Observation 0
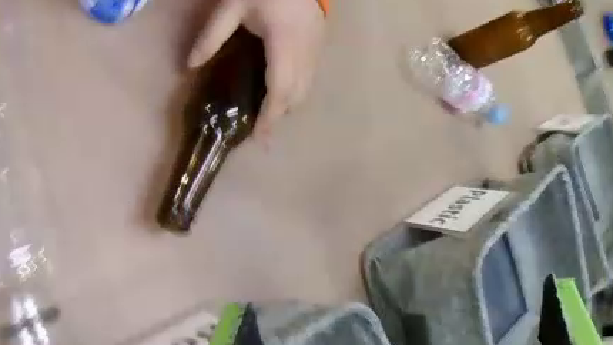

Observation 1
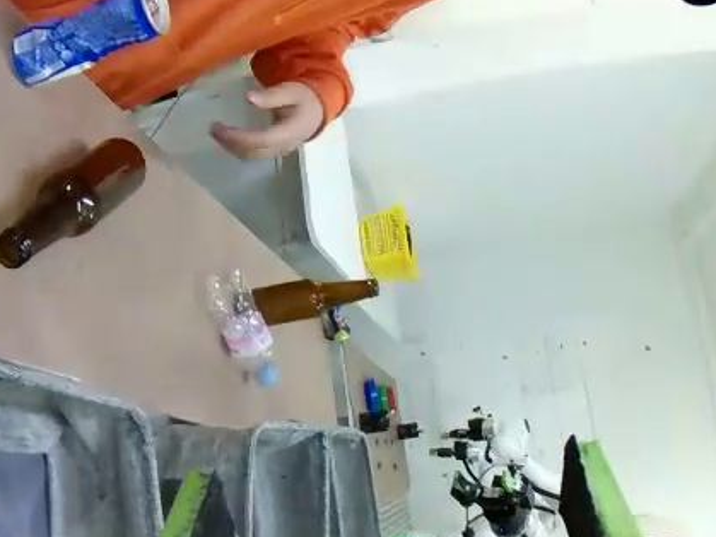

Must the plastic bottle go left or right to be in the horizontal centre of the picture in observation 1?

right

